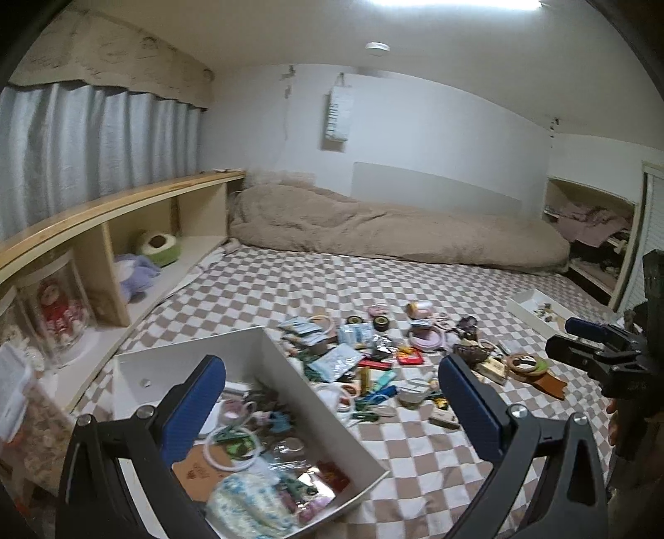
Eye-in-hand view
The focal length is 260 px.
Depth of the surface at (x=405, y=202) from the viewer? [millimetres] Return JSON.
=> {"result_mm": 1333}
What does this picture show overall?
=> A room with a checkered cloth covered in a pile of small odds and ends, with open white boxes, shelves and black gripper jaws in view.
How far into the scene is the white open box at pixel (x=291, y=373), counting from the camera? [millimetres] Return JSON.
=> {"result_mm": 355}
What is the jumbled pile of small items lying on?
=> The pile is lying on a checkered cloth.
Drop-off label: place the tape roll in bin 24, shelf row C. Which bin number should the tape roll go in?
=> Bin 24
